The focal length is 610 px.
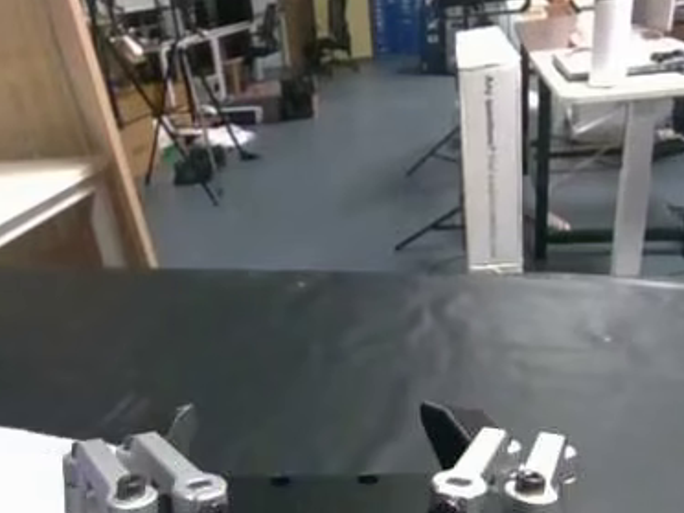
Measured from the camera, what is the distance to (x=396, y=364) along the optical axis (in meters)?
0.49

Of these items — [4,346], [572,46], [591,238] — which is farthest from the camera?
[591,238]

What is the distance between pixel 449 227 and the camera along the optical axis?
8.648ft

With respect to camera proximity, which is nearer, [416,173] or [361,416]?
[361,416]

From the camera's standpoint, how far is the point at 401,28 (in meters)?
6.65

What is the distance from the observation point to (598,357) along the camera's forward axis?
468mm

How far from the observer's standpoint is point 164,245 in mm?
2959

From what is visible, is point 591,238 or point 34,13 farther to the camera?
point 591,238

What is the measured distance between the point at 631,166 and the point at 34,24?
4.812 ft

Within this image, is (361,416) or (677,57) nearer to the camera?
(361,416)

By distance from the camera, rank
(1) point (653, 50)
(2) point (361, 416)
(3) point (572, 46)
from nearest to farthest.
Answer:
(2) point (361, 416)
(1) point (653, 50)
(3) point (572, 46)

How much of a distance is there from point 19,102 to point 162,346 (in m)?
1.35

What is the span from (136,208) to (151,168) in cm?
301.3

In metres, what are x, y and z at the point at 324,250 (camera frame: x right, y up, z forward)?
(-0.085, 0.022, 2.667)

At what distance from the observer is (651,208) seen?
262.7 cm

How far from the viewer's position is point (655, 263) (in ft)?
7.25

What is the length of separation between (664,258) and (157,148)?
3.42 meters

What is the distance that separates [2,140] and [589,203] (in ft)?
7.70

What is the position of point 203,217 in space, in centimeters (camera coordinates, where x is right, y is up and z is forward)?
(-76.5, 20.9, 325.8)

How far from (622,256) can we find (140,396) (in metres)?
1.27

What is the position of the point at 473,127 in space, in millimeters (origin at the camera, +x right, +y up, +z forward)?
(252, 250, 1223)

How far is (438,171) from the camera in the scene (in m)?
3.48

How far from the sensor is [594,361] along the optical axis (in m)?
0.47
